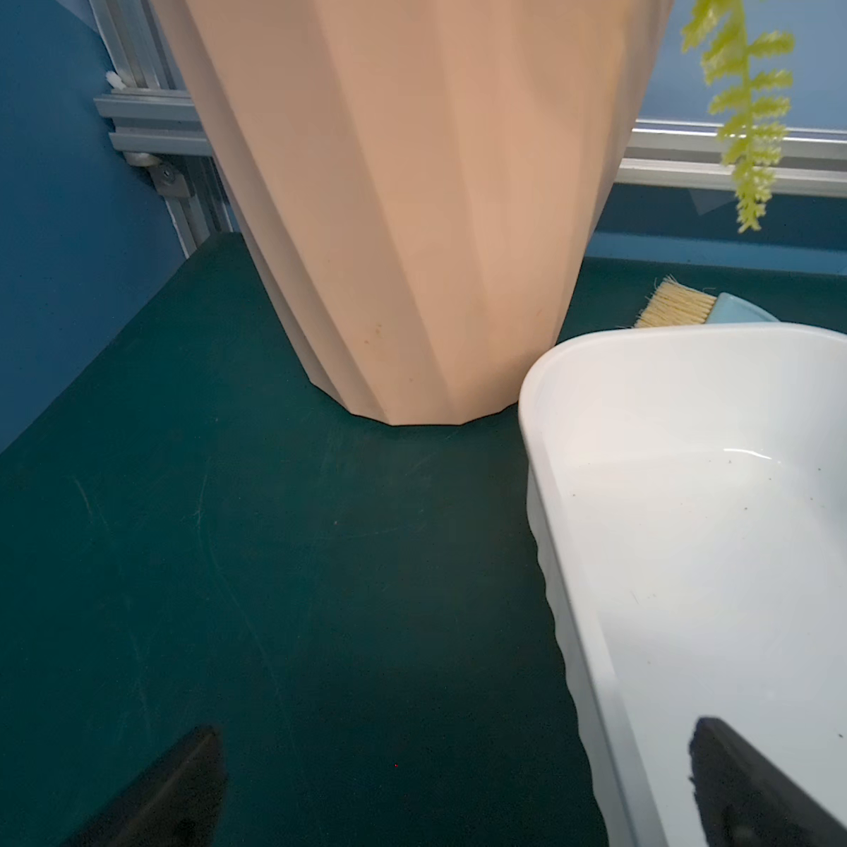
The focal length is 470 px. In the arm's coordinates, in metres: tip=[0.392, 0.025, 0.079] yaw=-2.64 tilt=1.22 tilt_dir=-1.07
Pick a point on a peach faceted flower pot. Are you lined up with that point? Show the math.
Peach faceted flower pot: pixel (421, 130)
Where the gripper would land if it went straight down: (456, 783)
Offset right in the image ~ -0.012 m
Offset up in the image ~ 0.131 m
Image right, in the arm's axes = (cos(yaw), sin(yaw)) = (cos(-2.64), sin(-2.64)) = (-0.877, -0.481)
Image up, in the arm's axes = (-sin(yaw), cos(yaw)) = (0.481, -0.877)
Move = offset right * image right + offset up * image up = -0.012 * (-0.877, -0.481) + 0.131 * (0.481, -0.877) = (0.074, -0.109) m
Target = tip + move = (0.392, 0.025) + (0.074, -0.109) = (0.466, -0.084) m
Length of the move = sqrt(0.074**2 + (-0.109)**2) = 0.132 m
Lined up (within 0.02 m)? 0.132 >= 0.02, so no
